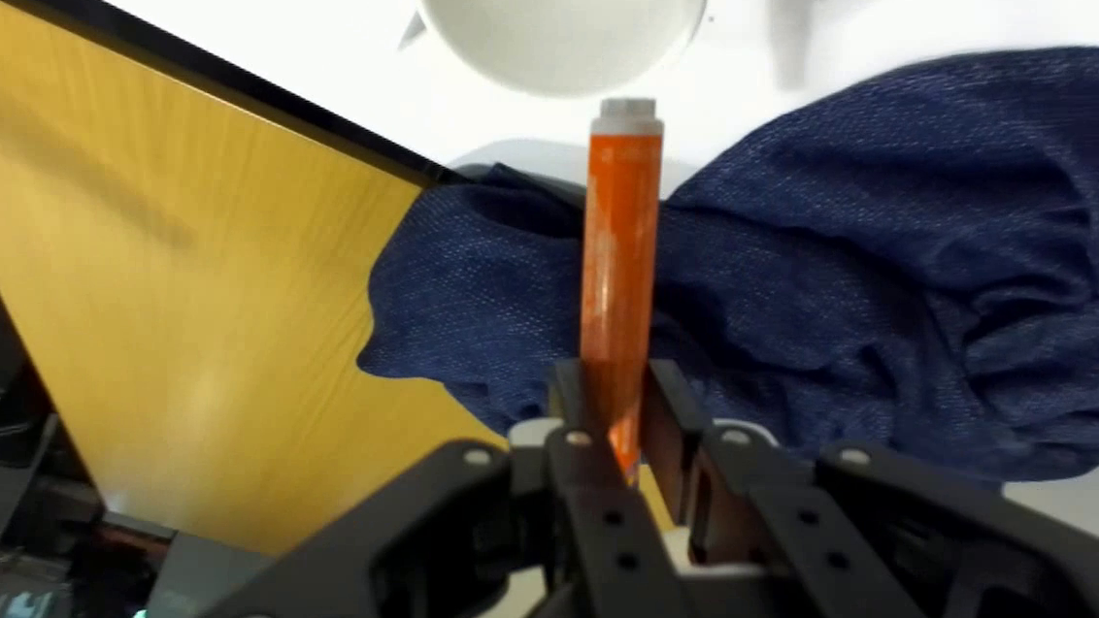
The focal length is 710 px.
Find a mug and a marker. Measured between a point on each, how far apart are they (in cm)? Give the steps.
Mug: pixel (565, 31), depth ≈ 26.1 cm
Marker: pixel (622, 249), depth ≈ 15.1 cm
Gap in the image plane ≈ 9.2 cm
Depth gap = 26.1 - 15.1 = 11.0 cm
Distance = sqrt(gap in the image plane^2 + depth gap^2) = sqrt(9.2^2 + 11.0^2) = 14.3 cm
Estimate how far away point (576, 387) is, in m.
0.152
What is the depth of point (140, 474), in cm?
163.6
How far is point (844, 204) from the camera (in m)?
0.358
